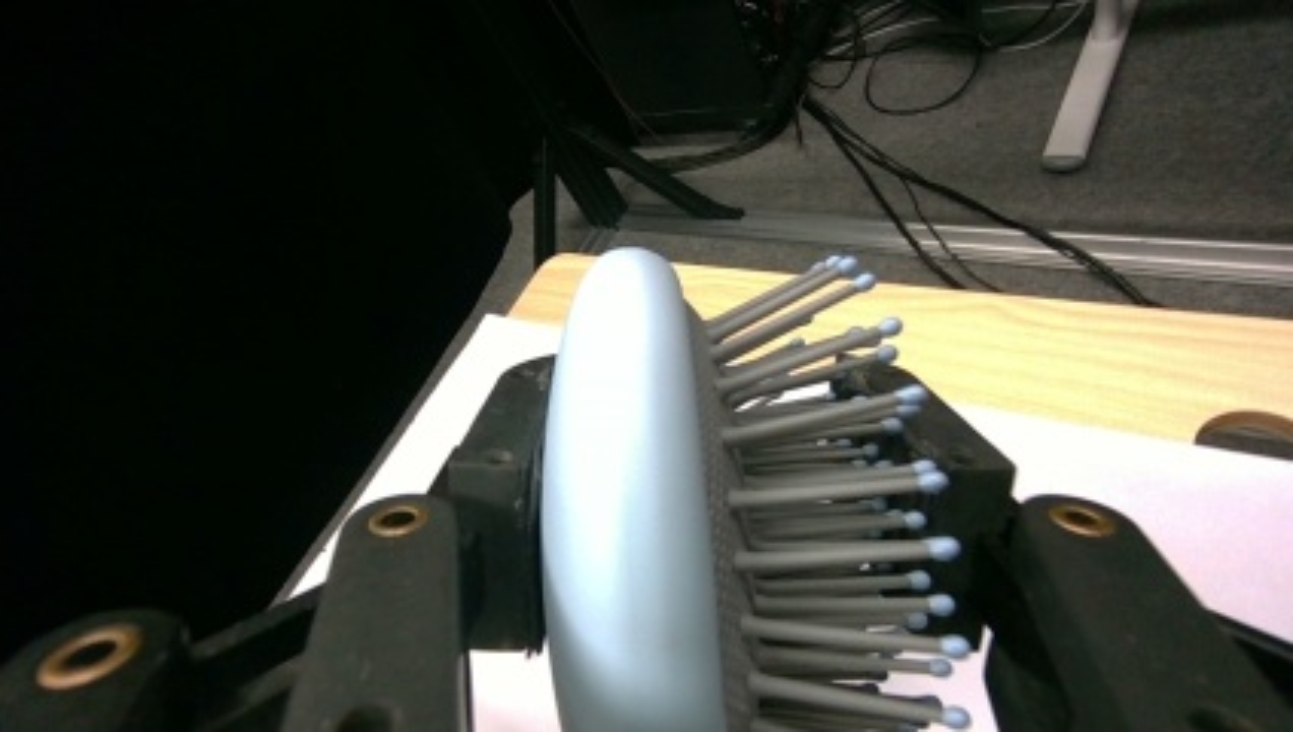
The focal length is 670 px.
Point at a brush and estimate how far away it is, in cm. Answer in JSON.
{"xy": [742, 596], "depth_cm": 7.8}
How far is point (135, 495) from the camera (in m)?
1.00
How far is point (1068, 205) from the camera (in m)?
1.19
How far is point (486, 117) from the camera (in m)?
1.54
